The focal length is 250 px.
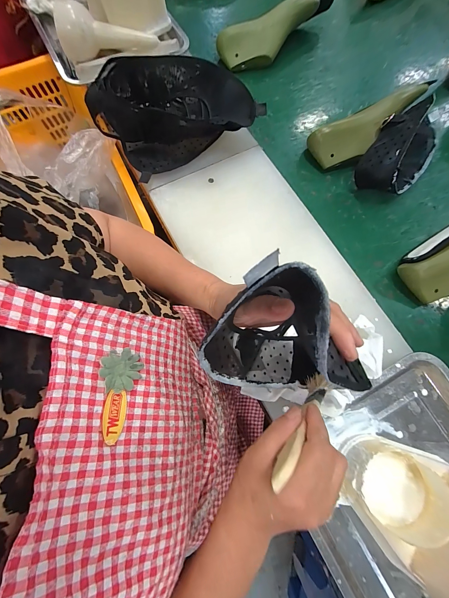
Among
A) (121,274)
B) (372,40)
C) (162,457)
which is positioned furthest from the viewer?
(372,40)

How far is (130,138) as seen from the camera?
1.625 feet

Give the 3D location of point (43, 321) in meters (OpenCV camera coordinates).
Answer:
(-0.130, 0.016, 0.177)

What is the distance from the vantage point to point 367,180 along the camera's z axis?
523mm

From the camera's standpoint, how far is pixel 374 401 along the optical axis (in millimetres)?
389

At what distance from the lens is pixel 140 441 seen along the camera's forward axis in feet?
0.70

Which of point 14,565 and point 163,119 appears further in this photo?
point 163,119

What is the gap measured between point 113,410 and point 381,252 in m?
0.54

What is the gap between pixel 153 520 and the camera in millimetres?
199

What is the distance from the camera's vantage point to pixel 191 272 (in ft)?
0.98

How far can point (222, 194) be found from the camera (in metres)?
0.49

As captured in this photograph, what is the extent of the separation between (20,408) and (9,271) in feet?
0.31

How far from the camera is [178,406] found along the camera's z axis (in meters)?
0.25

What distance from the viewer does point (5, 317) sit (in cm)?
15.9

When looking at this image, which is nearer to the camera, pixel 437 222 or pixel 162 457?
pixel 162 457

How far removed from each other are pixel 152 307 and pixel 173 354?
54 millimetres

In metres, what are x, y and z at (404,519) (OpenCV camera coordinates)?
(0.214, 0.263, 0.311)

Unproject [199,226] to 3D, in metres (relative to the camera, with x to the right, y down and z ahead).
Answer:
(-0.048, -0.137, 0.477)

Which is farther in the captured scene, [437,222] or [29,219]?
[437,222]

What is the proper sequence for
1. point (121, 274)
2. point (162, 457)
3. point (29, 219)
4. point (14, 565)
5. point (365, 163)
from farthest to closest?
point (365, 163) > point (121, 274) > point (162, 457) > point (29, 219) > point (14, 565)

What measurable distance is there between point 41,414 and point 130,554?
12.1 centimetres

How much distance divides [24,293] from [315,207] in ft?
1.76

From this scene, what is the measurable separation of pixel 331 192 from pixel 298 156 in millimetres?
122
